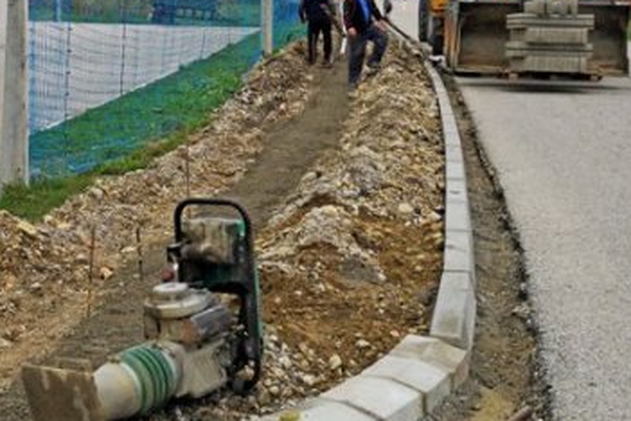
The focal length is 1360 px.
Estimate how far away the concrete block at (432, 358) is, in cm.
600.0
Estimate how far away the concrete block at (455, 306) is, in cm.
646.9
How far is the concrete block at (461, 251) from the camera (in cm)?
770.7
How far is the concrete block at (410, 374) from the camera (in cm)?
566.0
